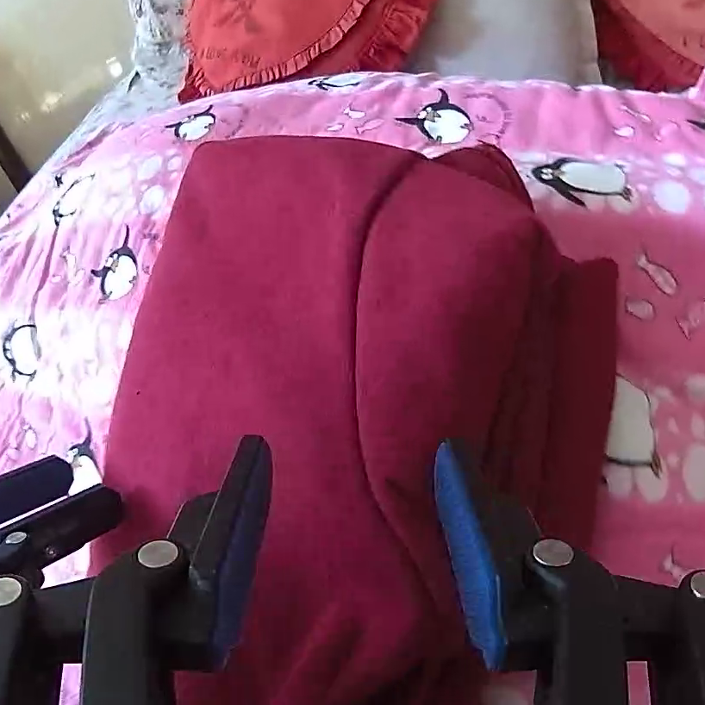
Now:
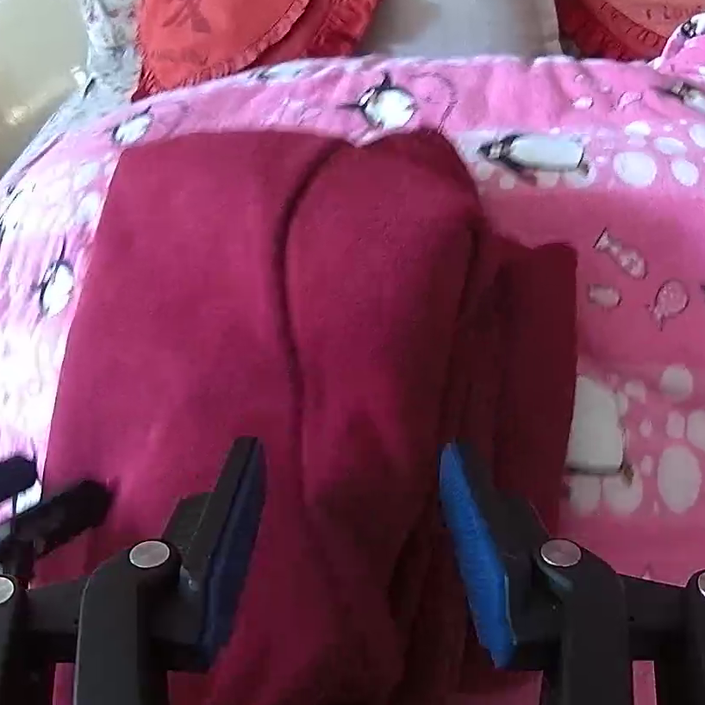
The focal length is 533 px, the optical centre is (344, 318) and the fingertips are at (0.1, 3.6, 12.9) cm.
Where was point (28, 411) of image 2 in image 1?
[84, 390]
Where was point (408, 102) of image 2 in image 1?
[464, 120]
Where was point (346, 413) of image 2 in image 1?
[409, 408]
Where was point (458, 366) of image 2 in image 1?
[519, 364]
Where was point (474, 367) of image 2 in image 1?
[532, 366]
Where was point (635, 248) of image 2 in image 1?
[669, 268]
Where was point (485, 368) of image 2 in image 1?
[541, 367]
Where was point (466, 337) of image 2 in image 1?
[527, 339]
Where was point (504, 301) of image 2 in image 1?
[558, 308]
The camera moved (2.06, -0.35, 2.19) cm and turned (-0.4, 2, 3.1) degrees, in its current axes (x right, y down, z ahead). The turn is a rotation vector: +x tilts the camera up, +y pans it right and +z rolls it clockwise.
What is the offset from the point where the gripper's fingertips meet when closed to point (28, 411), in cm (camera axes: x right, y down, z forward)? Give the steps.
Same point in image 1: (84, 390)
Lens distortion: too large to triangulate
Depth: about 28.8 cm
Right of the camera: about -19.8 cm
Down from the camera: about 5.8 cm
From the fingertips = (right, down, depth) - fingertips = (-19.8, 5.8, 28.8) - (0.1, 3.6, 12.9) = (-19.9, 2.2, 15.9) cm
Would the fingertips close on that exact spot? no
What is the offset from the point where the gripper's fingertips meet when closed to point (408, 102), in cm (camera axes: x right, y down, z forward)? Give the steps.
Same point in image 1: (464, 120)
Lens distortion: too large to triangulate
Depth: about 30.2 cm
Right of the camera: about 3.9 cm
Down from the camera: about -13.1 cm
From the fingertips = (right, down, depth) - fingertips = (3.9, -13.1, 30.2) - (0.1, 3.6, 12.9) = (3.8, -16.7, 17.3) cm
Would the fingertips close on that exact spot? no
